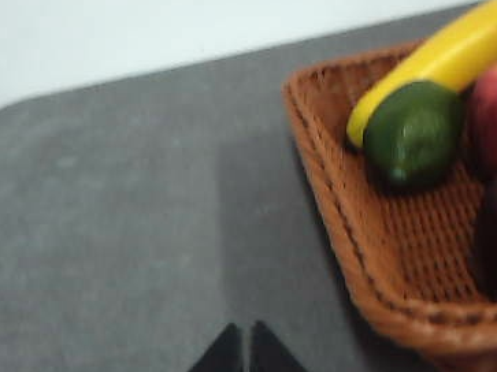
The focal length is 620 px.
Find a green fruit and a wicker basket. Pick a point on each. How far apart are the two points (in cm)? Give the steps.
Green fruit: pixel (415, 129), depth: about 34.9 cm
Wicker basket: pixel (399, 246), depth: about 33.6 cm
Difference across the image: about 6.6 cm
Depth difference = 34.9 - 33.6 = 1.3 cm
Distance = sqrt(difference across the image^2 + depth difference^2) = sqrt(6.6^2 + 1.3^2) = 6.7 cm
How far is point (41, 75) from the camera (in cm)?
70.5
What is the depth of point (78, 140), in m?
0.579
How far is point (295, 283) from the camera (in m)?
0.339
